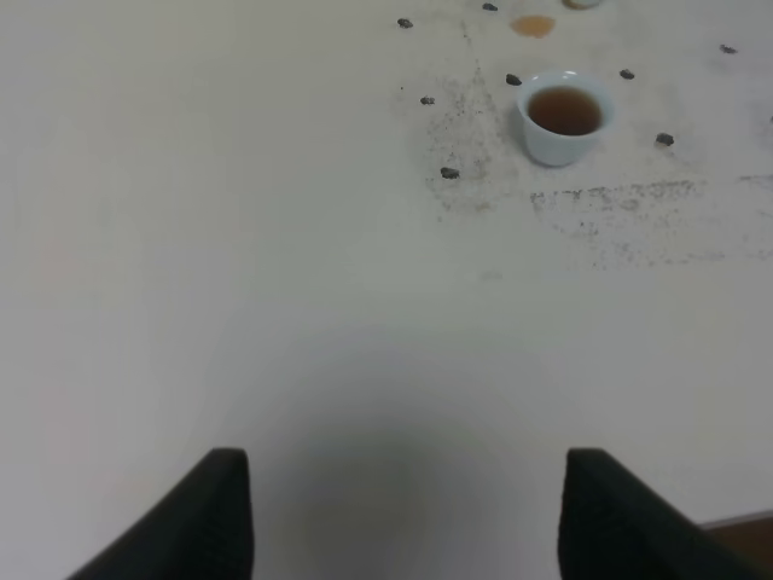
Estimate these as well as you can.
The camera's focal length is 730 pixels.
[INFO] the cup @ (553,150) measured width: 5.2 centimetres
